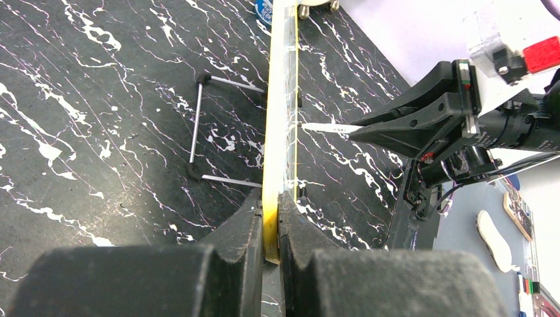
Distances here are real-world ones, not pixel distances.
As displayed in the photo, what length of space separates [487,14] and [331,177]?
312mm

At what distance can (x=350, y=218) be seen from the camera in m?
0.473

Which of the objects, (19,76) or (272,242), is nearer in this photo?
(272,242)

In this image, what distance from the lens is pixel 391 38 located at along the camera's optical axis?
725 millimetres

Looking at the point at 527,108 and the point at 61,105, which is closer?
the point at 527,108

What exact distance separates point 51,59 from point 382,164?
544 mm

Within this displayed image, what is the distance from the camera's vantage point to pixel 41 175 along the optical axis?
270 millimetres

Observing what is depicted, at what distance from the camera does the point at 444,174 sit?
0.579 metres

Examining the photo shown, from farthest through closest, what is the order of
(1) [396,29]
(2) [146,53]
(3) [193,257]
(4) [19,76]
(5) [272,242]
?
1. (1) [396,29]
2. (2) [146,53]
3. (4) [19,76]
4. (5) [272,242]
5. (3) [193,257]

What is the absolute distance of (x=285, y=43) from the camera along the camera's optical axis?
0.508 ft

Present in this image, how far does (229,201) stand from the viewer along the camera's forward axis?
1.201 feet

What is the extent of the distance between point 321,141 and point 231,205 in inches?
8.22

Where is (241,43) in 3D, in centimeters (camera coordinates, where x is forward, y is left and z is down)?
(47.2, 5.6, -19.6)

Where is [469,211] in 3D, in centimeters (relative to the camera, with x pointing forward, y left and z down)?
(71.2, -49.2, 12.5)

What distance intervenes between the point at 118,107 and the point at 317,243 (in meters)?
0.327

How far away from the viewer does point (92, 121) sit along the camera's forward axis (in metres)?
0.310

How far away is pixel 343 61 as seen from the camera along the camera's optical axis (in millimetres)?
623

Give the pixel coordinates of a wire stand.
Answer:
(196,125)
